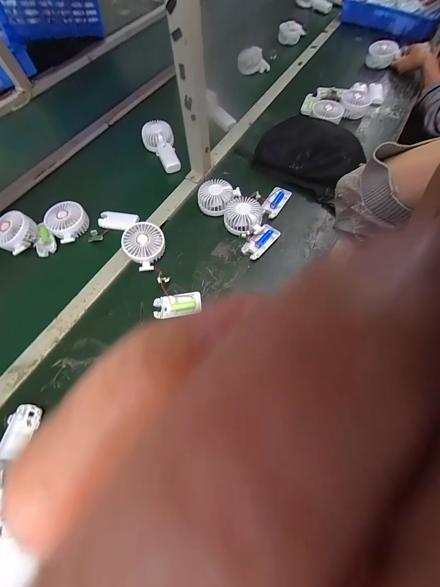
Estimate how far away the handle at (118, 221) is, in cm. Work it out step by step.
Endpoints: (98, 218), (137, 222)
Real span ≈ 9.7 cm
Span in the image = √((137 - 98)² + (222 - 218)²) = 39 px
Focal length ≈ 220 px
Distance = focal length × real span / span in the image = 220 × 9.7 / 39 = 54.7 cm
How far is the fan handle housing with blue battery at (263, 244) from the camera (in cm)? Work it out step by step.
Endpoints: (274, 228), (250, 260)
Real span ≈ 9.0 cm
Span in the image = √((274 - 250)² + (260 - 228)²) = 40 px
Distance = focal length × real span / span in the image = 220 × 9.0 / 40 = 49.5 cm
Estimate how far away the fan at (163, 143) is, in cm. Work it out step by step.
Endpoints: (154, 119), (168, 174)
Real span ≈ 15.9 cm
Span in the image = √((168 - 154)² + (174 - 119)²) = 57 px
Distance = focal length × real span / span in the image = 220 × 15.9 / 57 = 61.4 cm
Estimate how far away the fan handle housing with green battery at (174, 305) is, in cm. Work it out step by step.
Endpoints: (153, 311), (201, 304)
Real span ≈ 9.9 cm
Span in the image = √((201 - 153)² + (311 - 304)²) = 49 px
Distance = focal length × real span / span in the image = 220 × 9.9 / 49 = 44.4 cm
